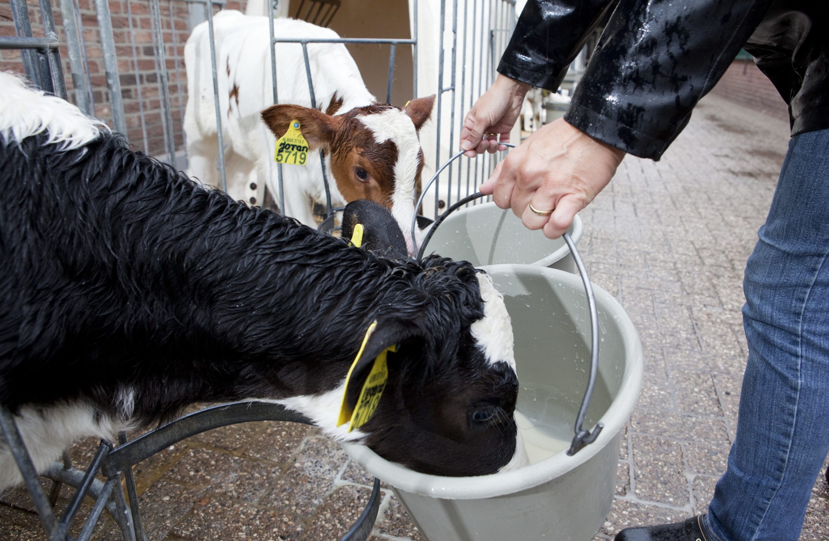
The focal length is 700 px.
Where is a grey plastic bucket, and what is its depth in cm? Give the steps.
Location: (499, 239)
Endpoints: (434, 232), (577, 242)
Apparent size = √((577 − 434)² + (242 − 232)²) = 143 px
Real size ≈ 30.0 cm
Distance from the camera = focal length × real size / apparent size = 700 × 30.0 / 143 = 146.9 cm
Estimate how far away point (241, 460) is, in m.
1.269
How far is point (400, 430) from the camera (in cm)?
84.4
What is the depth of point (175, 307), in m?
0.811
